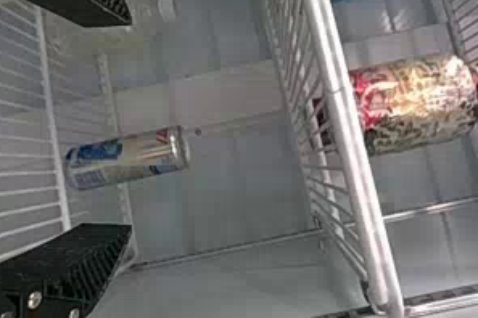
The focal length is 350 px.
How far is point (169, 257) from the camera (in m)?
0.55
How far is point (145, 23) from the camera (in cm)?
42.9
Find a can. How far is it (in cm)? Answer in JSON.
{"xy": [140, 156], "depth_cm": 38.6}
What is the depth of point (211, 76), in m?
0.56
